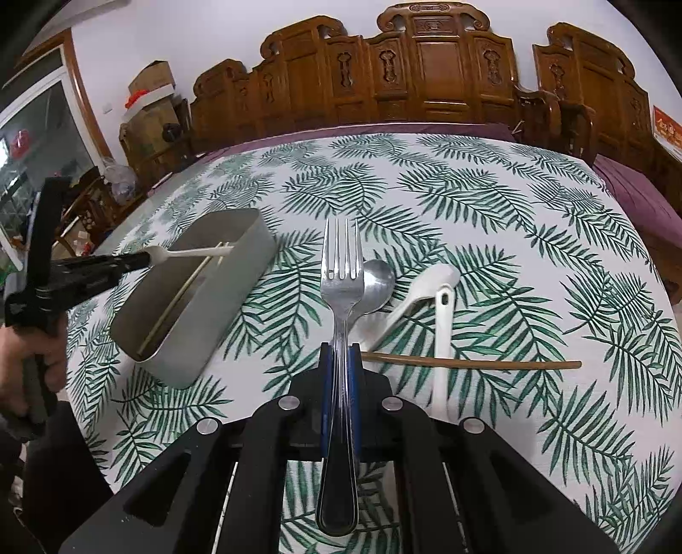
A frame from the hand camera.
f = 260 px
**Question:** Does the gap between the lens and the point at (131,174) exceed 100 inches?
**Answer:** No

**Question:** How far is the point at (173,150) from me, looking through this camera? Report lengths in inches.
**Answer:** 58.4 inches

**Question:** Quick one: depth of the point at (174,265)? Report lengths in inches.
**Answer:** 11.4 inches

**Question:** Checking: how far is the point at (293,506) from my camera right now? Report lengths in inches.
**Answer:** 4.9 inches

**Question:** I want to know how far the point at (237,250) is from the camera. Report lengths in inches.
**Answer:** 9.6 inches

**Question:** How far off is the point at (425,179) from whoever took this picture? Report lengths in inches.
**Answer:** 14.2 inches

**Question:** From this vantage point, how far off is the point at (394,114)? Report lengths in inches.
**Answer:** 40.2 inches

